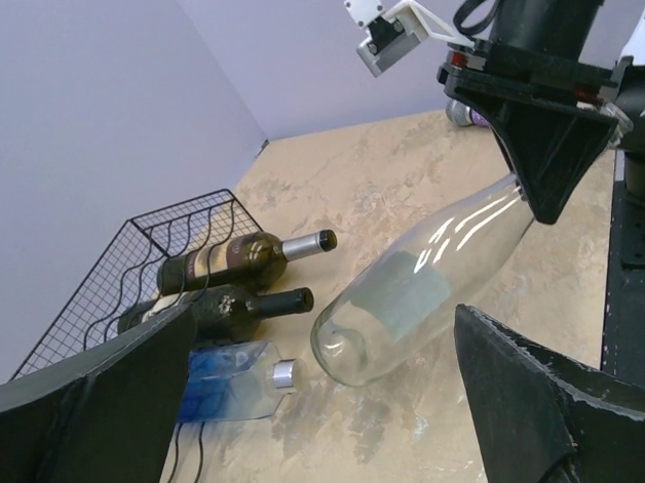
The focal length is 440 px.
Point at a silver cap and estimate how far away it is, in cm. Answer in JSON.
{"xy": [288, 367], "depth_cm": 43.3}
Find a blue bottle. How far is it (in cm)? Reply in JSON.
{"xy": [242, 379], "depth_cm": 43.6}
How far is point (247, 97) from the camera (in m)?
1.002
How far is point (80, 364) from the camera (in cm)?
9.2
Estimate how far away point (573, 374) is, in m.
0.087
